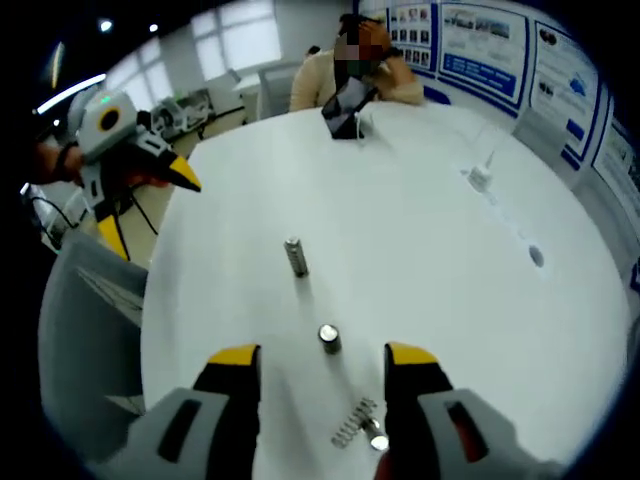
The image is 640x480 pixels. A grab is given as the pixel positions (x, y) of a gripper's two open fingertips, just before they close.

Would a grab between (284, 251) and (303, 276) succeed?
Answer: Yes

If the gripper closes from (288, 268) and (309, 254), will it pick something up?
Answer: Yes

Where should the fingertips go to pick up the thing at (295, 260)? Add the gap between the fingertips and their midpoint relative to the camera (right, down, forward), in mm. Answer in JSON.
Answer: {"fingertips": [[275, 266], [320, 252]], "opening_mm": 47, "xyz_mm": [-26, 12, 209]}

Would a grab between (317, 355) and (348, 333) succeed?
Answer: Yes

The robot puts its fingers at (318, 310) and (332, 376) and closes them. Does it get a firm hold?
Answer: Yes

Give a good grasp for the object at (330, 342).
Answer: [[309, 347], [352, 335]]

